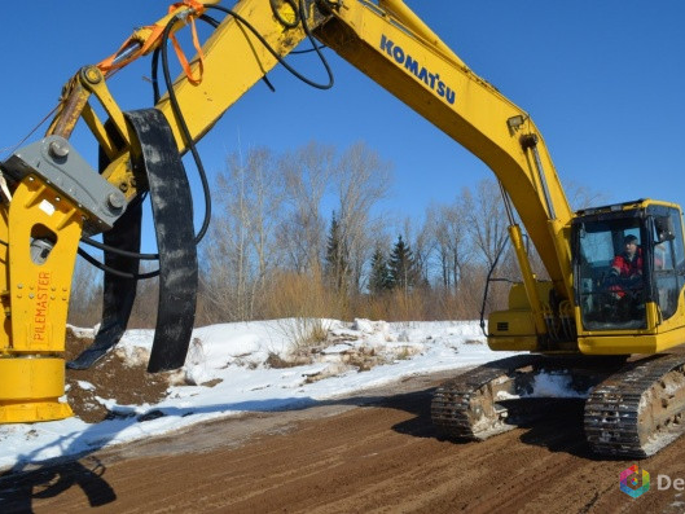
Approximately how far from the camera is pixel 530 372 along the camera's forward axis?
26.9ft

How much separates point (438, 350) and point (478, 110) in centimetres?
1152

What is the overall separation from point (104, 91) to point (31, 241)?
3.65 feet

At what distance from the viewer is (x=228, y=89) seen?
5.12m

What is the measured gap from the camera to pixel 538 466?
6.37m

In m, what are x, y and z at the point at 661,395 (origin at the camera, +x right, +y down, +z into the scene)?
(3.36, 1.46, 7.05)

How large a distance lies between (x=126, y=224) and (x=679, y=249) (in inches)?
252

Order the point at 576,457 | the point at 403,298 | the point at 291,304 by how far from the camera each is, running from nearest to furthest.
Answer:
the point at 576,457, the point at 291,304, the point at 403,298

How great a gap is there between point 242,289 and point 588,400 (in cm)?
2979

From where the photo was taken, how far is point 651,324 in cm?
693

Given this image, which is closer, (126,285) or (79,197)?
(79,197)

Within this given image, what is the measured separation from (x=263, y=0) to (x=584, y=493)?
15.9 feet

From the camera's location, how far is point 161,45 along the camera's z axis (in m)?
4.68

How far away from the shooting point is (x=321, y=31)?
6461 mm

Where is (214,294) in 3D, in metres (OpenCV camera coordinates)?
(-7.14, 2.09, 37.19)

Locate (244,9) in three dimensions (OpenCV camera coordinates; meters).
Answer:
(-0.79, -1.98, 5.35)

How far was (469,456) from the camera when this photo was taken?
687 centimetres

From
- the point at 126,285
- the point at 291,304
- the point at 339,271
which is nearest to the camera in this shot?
the point at 126,285

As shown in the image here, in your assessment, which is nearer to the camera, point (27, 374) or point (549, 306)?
point (27, 374)

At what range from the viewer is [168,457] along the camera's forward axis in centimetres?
760

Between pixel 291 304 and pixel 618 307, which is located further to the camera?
pixel 291 304

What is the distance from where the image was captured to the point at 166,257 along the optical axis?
3.79 m

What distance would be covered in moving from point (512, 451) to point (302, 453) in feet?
7.40
